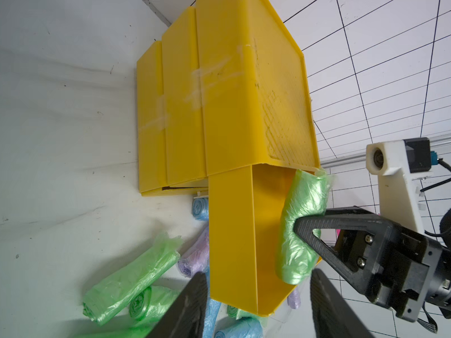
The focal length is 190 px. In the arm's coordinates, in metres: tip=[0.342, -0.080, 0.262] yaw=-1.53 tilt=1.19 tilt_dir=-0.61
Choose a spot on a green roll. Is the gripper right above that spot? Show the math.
Green roll: pixel (112, 293)
Spot straight below the gripper: (78, 260)
Gap right in the image ~ 0.030 m
Gap up in the image ~ -0.033 m
Image right, in the arm's axes = (cos(yaw), sin(yaw)) = (cos(-1.53), sin(-1.53)) = (0.041, -0.999)
Image up, in the arm's axes = (-sin(yaw), cos(yaw)) = (0.999, 0.041)
Move = gap right * image right + gap up * image up = 0.030 * (0.041, -0.999) + (-0.033) * (0.999, 0.041) = (-0.032, -0.031) m
Target = tip + move = (0.342, -0.080) + (-0.032, -0.031) = (0.310, -0.111) m
Length of the move = sqrt((-0.032)**2 + (-0.031)**2) = 0.045 m
Lined up (within 0.02 m)? 0.045 >= 0.02, so no
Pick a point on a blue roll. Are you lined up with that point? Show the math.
Blue roll: pixel (201, 213)
Spot straight below the gripper: (78, 260)
Gap right in the image ~ 0.149 m
Gap up in the image ~ 0.067 m
Image right, in the arm's axes = (cos(yaw), sin(yaw)) = (cos(-1.53), sin(-1.53)) = (0.041, -0.999)
Image up, in the arm's axes = (-sin(yaw), cos(yaw)) = (0.999, 0.041)
Move = gap right * image right + gap up * image up = 0.149 * (0.041, -0.999) + 0.067 * (0.999, 0.041) = (0.073, -0.146) m
Target = tip + move = (0.342, -0.080) + (0.073, -0.146) = (0.415, -0.226) m
Length of the move = sqrt(0.073**2 + (-0.146)**2) = 0.163 m
Lined up (within 0.02 m)? 0.163 >= 0.02, so no
